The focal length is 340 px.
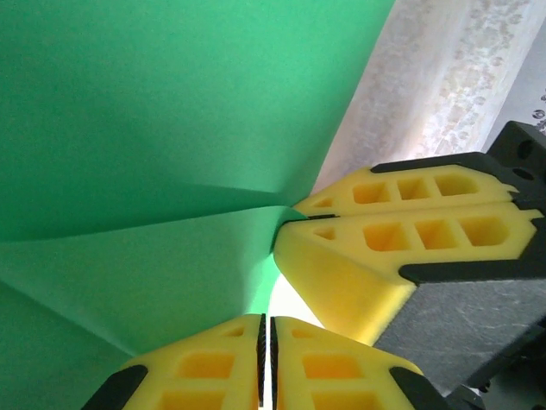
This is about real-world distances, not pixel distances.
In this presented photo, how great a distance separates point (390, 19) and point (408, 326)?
0.092 meters

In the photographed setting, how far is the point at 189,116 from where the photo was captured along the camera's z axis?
0.205 feet

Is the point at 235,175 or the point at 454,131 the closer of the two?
the point at 235,175

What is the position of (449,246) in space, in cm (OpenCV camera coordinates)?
(4.4, 1.0, 8.4)

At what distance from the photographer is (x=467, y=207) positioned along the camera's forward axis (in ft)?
0.301

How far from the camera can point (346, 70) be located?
9.9cm

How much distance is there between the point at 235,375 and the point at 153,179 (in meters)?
0.038

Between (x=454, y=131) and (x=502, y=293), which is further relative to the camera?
(x=454, y=131)

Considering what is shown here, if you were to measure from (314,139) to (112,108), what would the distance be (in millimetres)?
63

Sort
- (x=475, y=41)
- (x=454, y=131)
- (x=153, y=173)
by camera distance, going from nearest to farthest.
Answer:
(x=153, y=173)
(x=475, y=41)
(x=454, y=131)

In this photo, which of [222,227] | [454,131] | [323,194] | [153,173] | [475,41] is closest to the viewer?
[153,173]

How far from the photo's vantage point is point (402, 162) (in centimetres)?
11.3

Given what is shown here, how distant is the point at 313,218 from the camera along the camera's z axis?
0.100 metres

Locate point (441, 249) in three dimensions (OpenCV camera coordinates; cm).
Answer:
(4.0, 1.1, 8.2)

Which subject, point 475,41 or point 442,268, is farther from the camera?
point 475,41

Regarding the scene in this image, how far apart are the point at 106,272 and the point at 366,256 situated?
5.7 centimetres

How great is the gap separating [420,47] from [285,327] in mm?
123

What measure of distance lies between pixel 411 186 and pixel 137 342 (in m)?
0.088

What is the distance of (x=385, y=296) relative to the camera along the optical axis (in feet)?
0.254

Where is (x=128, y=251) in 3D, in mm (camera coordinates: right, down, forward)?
(-26, 8, 61)

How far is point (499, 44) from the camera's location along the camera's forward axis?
0.267 metres

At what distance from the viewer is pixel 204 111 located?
0.212ft

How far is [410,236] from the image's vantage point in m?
0.087
